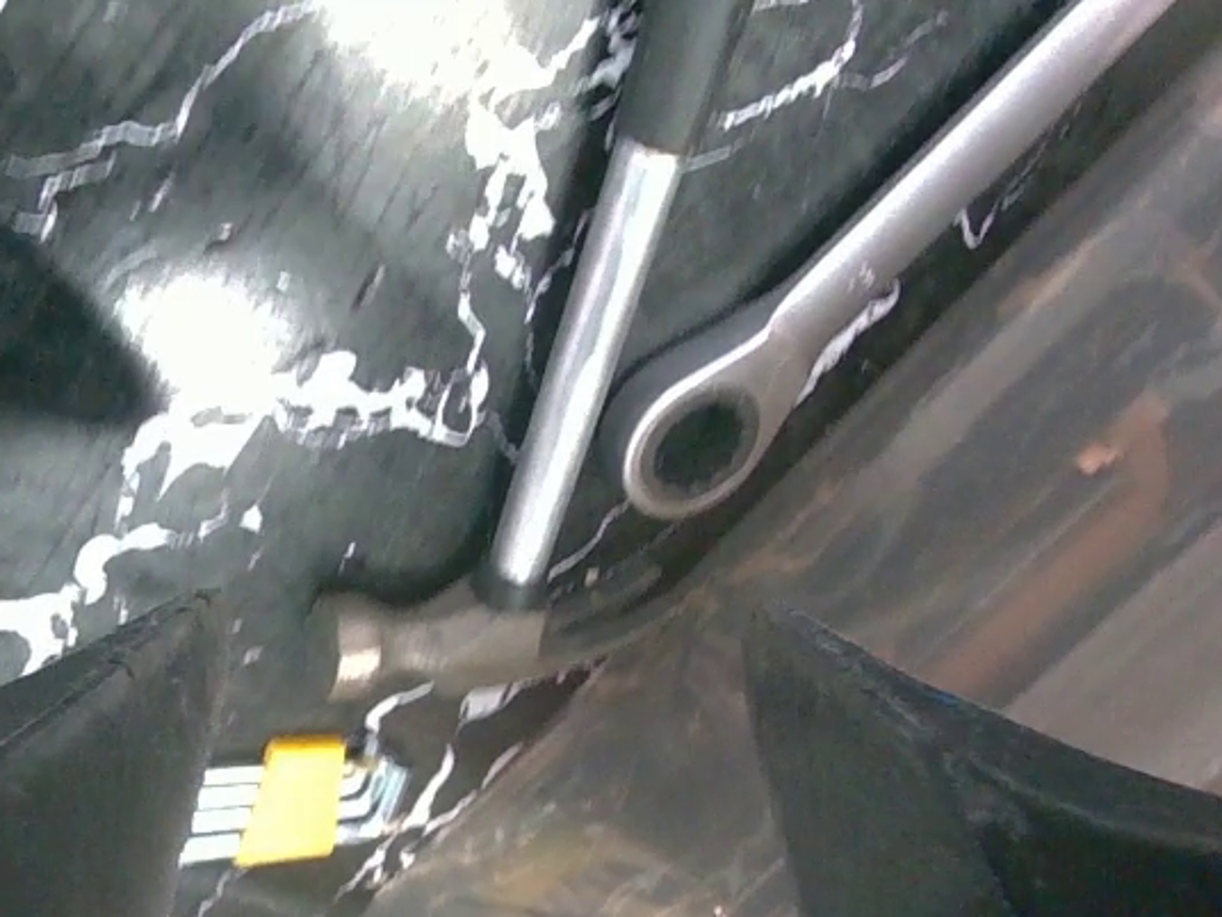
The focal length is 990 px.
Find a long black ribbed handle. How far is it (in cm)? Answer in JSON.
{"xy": [678, 122], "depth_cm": 15.3}
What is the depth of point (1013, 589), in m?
0.31
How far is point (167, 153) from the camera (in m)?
0.14
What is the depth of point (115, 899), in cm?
10.9
